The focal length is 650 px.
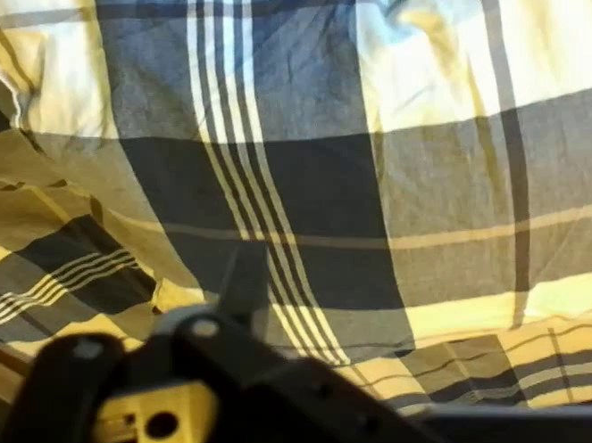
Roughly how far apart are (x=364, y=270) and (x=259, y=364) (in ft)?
1.057

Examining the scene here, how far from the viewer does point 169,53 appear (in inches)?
14.61

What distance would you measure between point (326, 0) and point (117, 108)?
5.61 inches

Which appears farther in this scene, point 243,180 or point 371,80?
point 243,180

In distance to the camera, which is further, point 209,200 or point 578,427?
point 209,200

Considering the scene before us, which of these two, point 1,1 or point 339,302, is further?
point 339,302

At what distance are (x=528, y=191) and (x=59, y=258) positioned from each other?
59.5 cm

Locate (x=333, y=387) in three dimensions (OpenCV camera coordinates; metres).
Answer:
(0.005, 0.023, 0.092)

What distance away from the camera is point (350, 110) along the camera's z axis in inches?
13.89

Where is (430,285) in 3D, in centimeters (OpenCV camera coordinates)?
(8.7, 4.1, 42.2)

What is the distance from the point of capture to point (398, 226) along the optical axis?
38.7cm

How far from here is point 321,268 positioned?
1.412 feet

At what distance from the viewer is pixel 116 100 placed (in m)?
0.395

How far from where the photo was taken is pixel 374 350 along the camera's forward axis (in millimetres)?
537

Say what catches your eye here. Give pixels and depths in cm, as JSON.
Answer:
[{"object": "bed", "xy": [35, 264], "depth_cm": 79.6}]

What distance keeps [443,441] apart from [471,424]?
0.053 feet

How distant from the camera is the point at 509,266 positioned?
0.409 metres

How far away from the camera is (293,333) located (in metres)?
0.517
